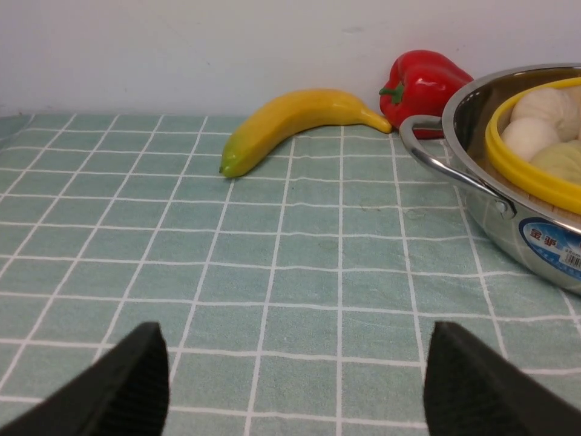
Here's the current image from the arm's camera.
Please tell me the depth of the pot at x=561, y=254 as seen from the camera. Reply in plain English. From the viewpoint of this photo, the pot at x=561, y=254 is 313 mm away.
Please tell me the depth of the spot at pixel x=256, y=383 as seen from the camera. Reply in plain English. From the viewpoint of this photo, the spot at pixel x=256, y=383 is 295 mm away.
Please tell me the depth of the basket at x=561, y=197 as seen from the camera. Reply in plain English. From the viewpoint of this photo, the basket at x=561, y=197 is 317 mm away.
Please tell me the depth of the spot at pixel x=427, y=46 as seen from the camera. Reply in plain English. From the viewpoint of this photo, the spot at pixel x=427, y=46 is 522 mm away.
